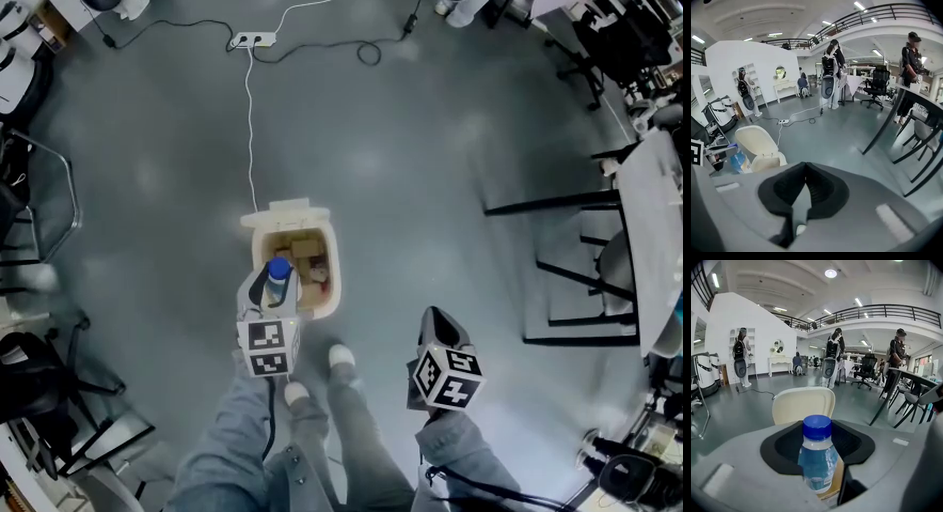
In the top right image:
Compute the depth of the bin at <766, 162> in camera coordinates. (Unit: meters) roughly 0.38 m
At what distance from the camera does the spot at pixel <851, 85> appear (meters)? roughly 1.55 m
Estimate the distance between the camera and the spot at pixel <762, 74>. (Unit: meters) roughly 2.14 m
Is the spot at pixel <814, 58> located more distant from the camera compared to the spot at pixel <829, 137>? yes
How far is the spot at pixel <855, 107> from me, looking through this camera (meters)? roughly 1.79 m
Depth reading at the spot at pixel <750, 99> (meters)? roughly 1.51 m
The spot at pixel <858, 159> is how far from the camera (meters)? roughly 0.74 m
